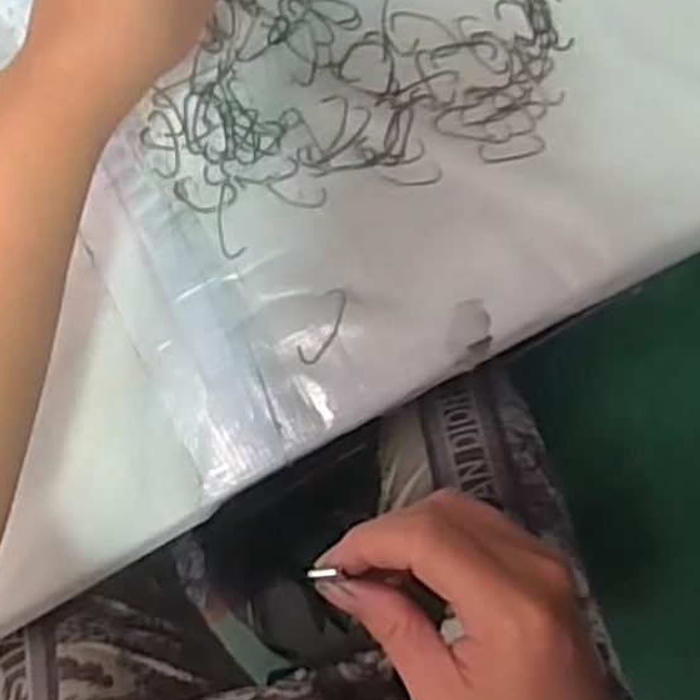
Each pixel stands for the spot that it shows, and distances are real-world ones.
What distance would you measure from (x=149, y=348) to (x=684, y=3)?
321mm

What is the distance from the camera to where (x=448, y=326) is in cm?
44.1

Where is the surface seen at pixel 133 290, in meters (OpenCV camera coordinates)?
(-0.109, -0.030, 0.449)

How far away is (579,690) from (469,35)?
32.0 cm

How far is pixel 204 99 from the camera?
46.2cm

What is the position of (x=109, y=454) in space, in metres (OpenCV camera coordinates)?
(-0.118, 0.051, 0.441)

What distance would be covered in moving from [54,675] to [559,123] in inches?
16.64

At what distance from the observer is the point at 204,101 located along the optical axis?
0.462 m

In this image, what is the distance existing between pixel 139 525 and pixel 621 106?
1.039 feet

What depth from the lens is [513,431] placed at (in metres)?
0.627

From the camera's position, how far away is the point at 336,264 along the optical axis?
1.476ft

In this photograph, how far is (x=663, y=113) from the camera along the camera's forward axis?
1.502 feet

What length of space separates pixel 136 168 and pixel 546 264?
0.694 feet

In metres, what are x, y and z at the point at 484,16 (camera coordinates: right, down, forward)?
(0.069, -0.172, 0.465)

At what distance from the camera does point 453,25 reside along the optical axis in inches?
18.33

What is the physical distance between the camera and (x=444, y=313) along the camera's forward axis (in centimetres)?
44.2

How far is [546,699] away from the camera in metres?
0.287
